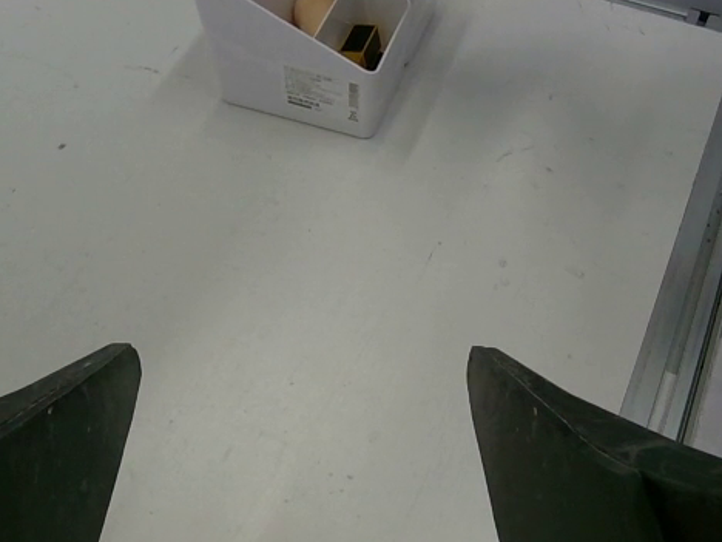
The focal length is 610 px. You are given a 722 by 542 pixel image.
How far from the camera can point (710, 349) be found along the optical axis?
1.378ft

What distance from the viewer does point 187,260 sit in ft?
1.476

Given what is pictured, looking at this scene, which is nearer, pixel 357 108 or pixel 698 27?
pixel 357 108

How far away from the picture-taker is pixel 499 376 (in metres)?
0.126

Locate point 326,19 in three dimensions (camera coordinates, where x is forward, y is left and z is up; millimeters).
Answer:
(461, 27, 189)

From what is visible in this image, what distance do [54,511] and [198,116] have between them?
468 millimetres

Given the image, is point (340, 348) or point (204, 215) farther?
point (204, 215)

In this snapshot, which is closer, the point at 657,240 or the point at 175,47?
the point at 657,240

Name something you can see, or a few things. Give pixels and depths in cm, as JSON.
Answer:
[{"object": "sponge", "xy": [315, 6], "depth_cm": 49.9}, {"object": "tray", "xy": [304, 77], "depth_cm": 47.5}]

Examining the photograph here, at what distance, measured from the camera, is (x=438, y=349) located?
41.7cm

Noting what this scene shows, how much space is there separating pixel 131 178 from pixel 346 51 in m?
0.204

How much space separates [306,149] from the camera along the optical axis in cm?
50.8

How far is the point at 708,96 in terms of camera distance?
545 mm

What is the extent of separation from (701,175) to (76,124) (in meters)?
0.524

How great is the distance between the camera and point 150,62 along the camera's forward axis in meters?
0.561

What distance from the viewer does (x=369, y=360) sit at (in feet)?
1.350

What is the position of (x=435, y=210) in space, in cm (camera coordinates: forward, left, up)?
(47.7, -5.7, 4.6)

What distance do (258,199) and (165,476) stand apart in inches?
8.65
